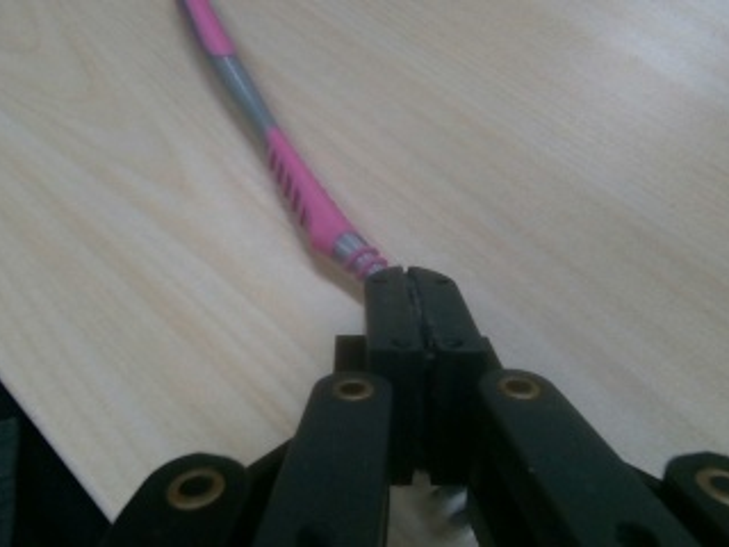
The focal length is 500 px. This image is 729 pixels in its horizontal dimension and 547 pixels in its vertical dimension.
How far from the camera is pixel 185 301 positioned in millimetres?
121

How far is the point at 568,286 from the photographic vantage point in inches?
4.89

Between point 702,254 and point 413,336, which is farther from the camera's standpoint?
point 702,254

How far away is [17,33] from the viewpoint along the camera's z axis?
15.7cm

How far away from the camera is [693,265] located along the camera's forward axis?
12.7 centimetres

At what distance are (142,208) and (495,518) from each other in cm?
11.3

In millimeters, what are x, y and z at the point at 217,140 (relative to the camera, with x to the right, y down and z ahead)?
(-42, -38, 141)

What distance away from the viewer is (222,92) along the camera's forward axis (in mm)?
148

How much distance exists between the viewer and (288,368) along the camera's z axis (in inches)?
4.51

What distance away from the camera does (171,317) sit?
4.69 inches

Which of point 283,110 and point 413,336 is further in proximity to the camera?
point 283,110

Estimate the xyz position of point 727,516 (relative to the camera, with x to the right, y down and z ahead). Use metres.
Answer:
(0.037, 0.025, 0.050)

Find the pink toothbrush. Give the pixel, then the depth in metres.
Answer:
(269, 149), 0.137 metres

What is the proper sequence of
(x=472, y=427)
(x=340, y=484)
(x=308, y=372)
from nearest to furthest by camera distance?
(x=340, y=484)
(x=472, y=427)
(x=308, y=372)

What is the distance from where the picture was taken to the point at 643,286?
4.91 inches

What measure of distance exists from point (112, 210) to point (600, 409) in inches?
5.14

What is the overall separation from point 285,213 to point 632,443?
0.323 feet

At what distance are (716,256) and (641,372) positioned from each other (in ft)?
0.133
